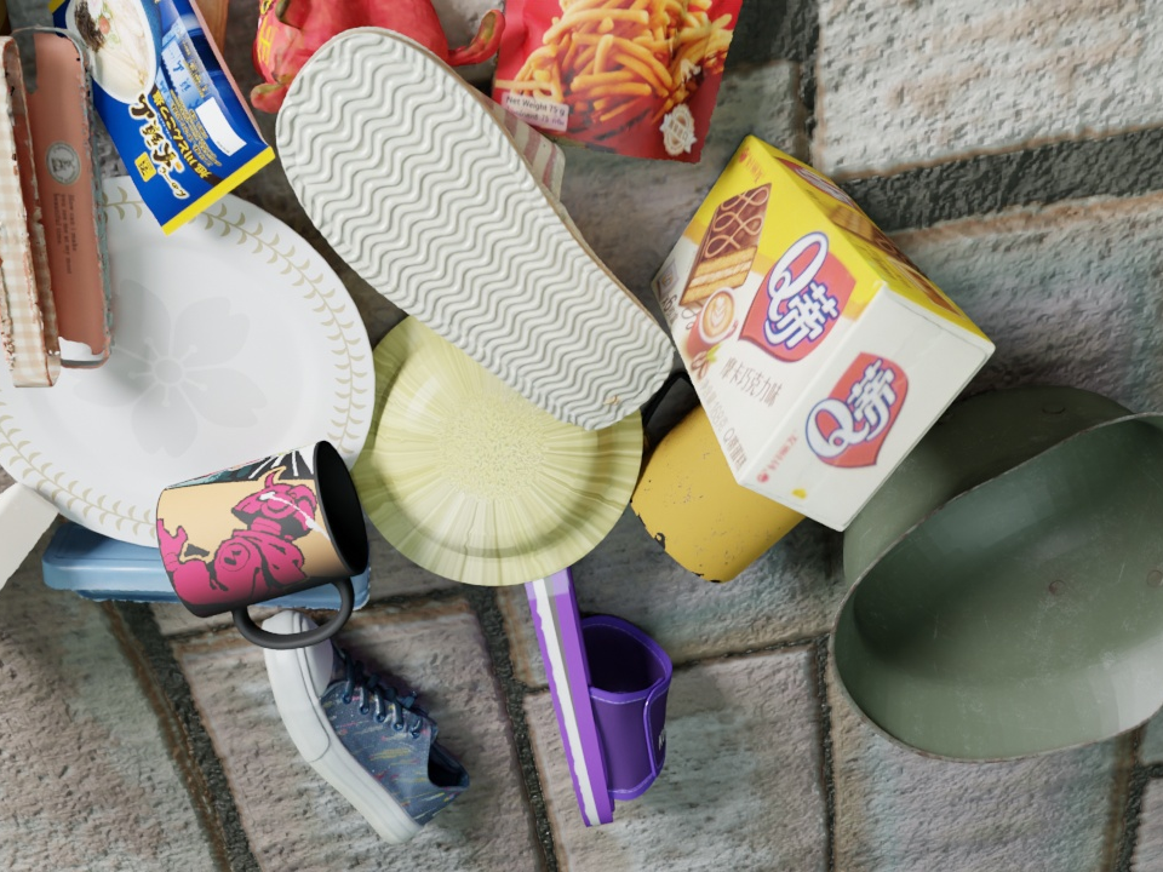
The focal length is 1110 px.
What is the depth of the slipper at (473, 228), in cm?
58.7
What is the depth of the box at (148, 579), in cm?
74.4
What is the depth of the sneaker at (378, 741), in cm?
81.1
